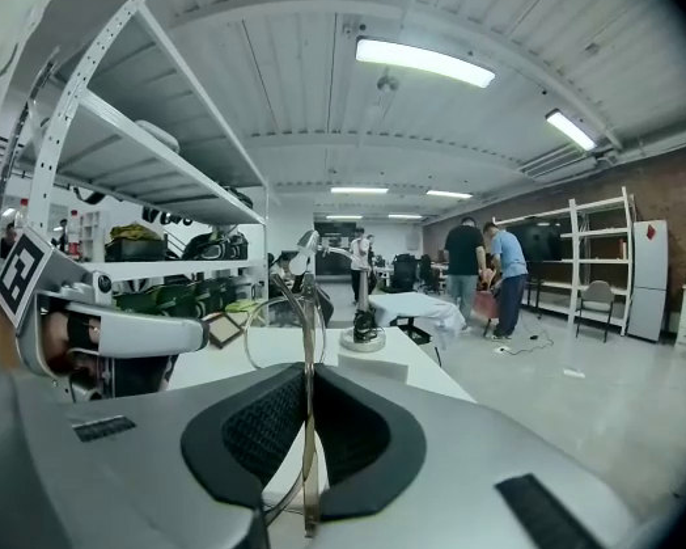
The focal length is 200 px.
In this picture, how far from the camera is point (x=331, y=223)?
5.053 m
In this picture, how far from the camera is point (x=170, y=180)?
0.673 m
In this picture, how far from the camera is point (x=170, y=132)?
0.765 m
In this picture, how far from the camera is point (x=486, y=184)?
4.153 m
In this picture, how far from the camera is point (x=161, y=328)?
0.099 m
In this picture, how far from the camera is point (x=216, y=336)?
0.533 m
